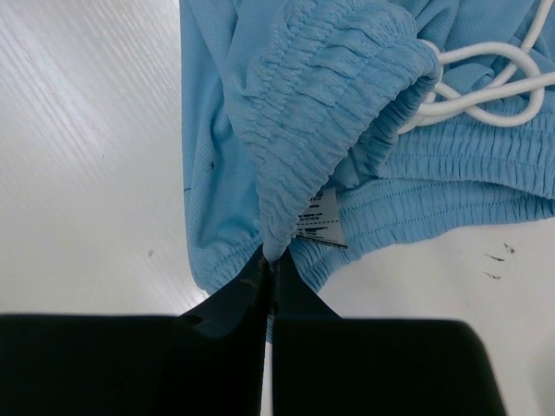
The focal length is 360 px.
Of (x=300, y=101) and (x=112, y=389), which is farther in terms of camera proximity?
(x=300, y=101)

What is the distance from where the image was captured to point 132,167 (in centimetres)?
22.5

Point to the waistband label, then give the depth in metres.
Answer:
[321,226], 0.216 metres

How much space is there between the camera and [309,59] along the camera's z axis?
0.132 meters

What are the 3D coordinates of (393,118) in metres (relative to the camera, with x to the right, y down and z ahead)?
(0.057, -0.044, 0.176)

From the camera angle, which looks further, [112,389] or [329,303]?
[329,303]

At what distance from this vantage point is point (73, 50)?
0.206 metres

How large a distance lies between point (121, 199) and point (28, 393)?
215 millimetres

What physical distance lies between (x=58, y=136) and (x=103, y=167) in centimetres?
3.1

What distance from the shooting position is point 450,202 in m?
0.229

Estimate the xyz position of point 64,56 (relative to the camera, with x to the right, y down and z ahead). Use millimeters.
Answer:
(-121, -86, 207)

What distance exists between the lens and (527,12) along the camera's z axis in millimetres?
199

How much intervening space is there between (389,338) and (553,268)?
0.294 meters

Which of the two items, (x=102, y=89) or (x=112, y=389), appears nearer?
(x=112, y=389)

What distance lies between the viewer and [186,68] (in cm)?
19.6

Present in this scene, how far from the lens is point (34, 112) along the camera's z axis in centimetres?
21.4

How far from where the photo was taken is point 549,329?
0.880ft

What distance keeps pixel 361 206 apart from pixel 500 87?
10.2 centimetres
